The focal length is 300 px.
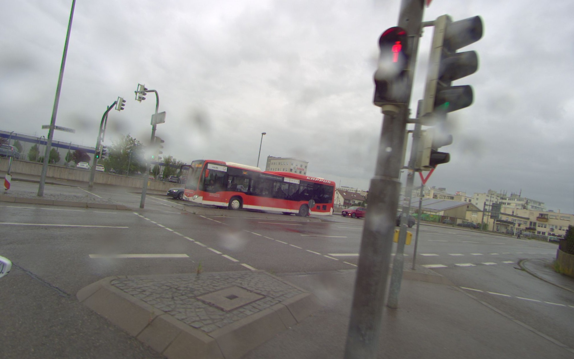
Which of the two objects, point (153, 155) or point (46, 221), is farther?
point (153, 155)

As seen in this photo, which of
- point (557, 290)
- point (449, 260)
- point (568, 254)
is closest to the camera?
point (557, 290)

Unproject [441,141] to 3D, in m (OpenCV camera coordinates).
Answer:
(2.24, -0.65, 4.31)

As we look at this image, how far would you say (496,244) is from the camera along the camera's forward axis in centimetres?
2677

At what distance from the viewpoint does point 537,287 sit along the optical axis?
30.7ft

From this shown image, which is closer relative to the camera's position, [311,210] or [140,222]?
[140,222]

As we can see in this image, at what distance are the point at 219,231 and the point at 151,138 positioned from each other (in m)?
6.81

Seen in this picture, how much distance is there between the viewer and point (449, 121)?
2571 mm

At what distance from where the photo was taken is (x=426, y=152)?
14.8 feet

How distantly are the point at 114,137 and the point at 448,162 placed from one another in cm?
9046

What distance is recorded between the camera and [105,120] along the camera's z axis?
76.1 feet

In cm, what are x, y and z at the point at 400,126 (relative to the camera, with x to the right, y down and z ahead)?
(98, -51, 257)

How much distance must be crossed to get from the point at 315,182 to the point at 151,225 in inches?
621

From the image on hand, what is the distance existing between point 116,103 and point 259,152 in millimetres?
16914

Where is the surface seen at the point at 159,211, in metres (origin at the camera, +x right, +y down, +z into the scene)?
(-5.87, 1.03, 13.47)

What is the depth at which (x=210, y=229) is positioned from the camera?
1007cm

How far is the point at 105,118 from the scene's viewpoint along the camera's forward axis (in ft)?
76.0

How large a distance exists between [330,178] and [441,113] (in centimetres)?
1901

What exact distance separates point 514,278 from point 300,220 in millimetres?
11572

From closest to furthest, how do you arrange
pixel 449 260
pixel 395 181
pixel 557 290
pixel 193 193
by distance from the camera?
pixel 395 181
pixel 557 290
pixel 449 260
pixel 193 193

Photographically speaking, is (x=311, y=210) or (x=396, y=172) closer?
(x=396, y=172)

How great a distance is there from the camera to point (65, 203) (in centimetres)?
1079

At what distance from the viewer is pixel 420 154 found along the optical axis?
484 centimetres
